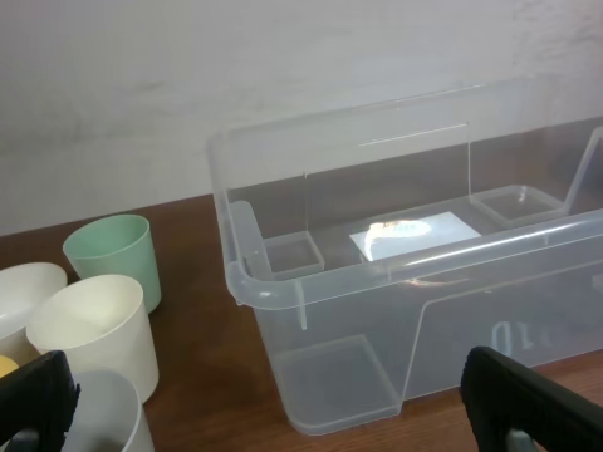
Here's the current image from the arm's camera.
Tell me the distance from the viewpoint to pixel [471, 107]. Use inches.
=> 17.9 in.
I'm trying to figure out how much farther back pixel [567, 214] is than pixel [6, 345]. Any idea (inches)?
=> 5.9 in.
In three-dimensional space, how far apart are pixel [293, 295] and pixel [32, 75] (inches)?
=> 20.5 in.
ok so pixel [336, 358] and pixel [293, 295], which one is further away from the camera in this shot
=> Pixel [336, 358].
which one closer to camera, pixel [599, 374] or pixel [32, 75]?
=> Pixel [599, 374].
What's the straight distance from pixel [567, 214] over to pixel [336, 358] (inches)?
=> 14.2 in.
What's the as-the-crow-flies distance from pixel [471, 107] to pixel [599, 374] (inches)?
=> 11.2 in.
